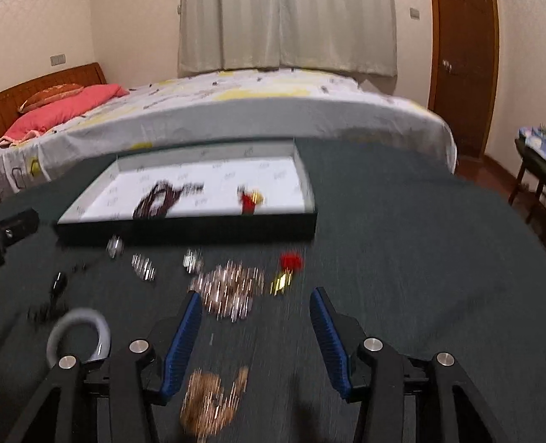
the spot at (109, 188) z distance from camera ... 14.6 inches
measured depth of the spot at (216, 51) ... 63.7 inches
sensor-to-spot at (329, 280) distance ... 8.5 inches
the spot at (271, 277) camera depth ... 8.6 inches
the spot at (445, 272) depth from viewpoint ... 8.3 inches
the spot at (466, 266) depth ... 8.5 inches
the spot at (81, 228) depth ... 9.4 inches
